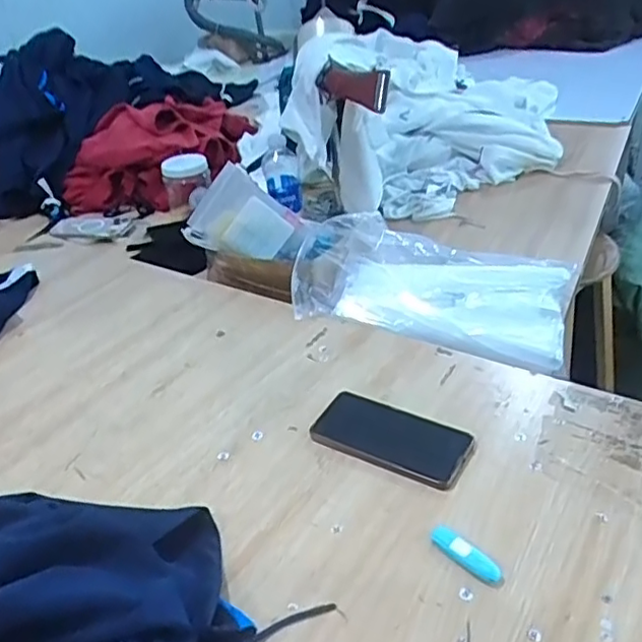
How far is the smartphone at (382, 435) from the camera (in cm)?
69.5
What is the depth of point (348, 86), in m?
0.89
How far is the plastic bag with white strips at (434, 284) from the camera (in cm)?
92.8
